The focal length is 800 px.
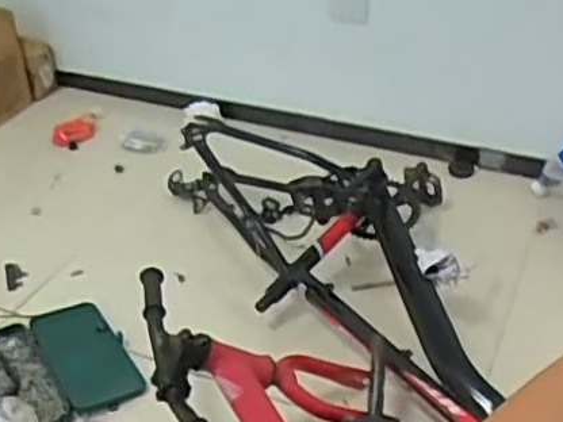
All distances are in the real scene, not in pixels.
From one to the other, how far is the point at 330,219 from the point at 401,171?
32.7 cm

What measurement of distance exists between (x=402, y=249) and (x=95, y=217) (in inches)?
25.99

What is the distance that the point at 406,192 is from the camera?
161.0 centimetres

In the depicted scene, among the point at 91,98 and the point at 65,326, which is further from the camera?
the point at 91,98

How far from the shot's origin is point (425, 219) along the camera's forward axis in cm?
160.0

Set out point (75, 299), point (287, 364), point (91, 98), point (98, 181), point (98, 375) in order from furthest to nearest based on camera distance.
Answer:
point (91, 98) > point (98, 181) > point (75, 299) > point (98, 375) > point (287, 364)

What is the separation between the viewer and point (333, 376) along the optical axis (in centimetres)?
120.6

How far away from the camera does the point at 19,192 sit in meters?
1.712

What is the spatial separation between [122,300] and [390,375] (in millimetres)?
580

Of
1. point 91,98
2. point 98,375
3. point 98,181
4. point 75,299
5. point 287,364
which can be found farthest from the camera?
point 91,98

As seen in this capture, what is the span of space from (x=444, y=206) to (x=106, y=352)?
0.743 metres

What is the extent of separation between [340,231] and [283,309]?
173 millimetres

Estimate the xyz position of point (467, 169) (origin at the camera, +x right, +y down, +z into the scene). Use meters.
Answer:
(0.407, -0.090, 1.761)

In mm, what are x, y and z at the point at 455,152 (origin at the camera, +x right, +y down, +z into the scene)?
(381, -129, 1763)

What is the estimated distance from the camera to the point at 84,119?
193.0cm

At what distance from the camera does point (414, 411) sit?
1237 millimetres

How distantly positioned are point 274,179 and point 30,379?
0.613 metres

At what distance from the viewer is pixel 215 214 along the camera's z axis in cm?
163.3

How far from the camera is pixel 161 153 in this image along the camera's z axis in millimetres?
1847

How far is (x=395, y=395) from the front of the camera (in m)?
1.252

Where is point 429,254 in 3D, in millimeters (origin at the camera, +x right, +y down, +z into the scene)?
(244, 72, 1324)

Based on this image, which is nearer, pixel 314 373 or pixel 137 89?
pixel 314 373

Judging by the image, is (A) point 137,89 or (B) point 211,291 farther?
(A) point 137,89
